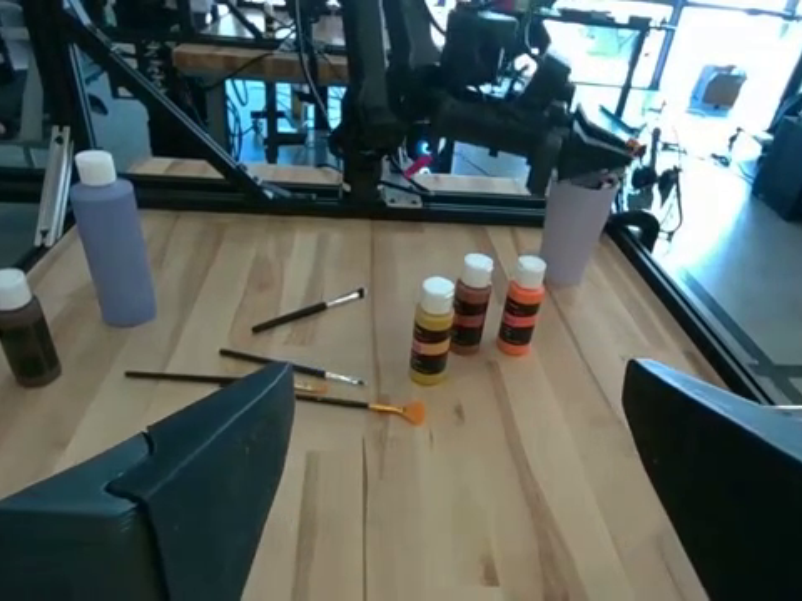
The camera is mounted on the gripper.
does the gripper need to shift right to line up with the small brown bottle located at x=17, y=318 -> nope
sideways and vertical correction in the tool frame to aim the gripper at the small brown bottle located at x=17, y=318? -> left 322 mm and down 106 mm
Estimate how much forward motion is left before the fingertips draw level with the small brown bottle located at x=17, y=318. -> about 284 mm
